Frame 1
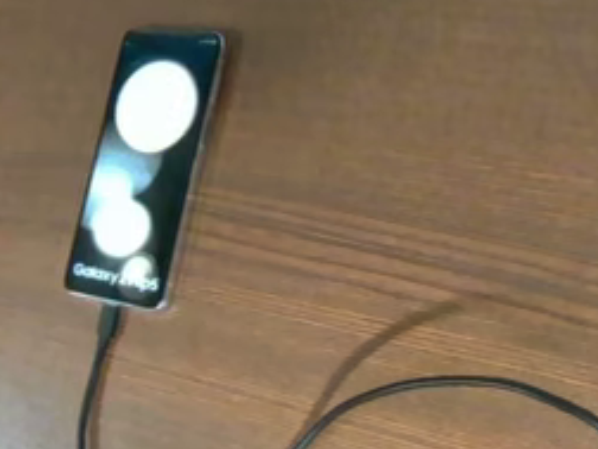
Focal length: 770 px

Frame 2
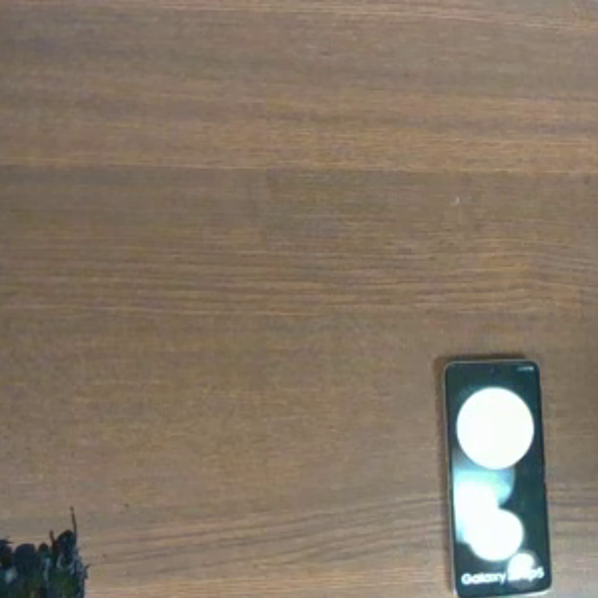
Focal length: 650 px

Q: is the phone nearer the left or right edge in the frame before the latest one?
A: left
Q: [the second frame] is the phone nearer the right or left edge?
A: right
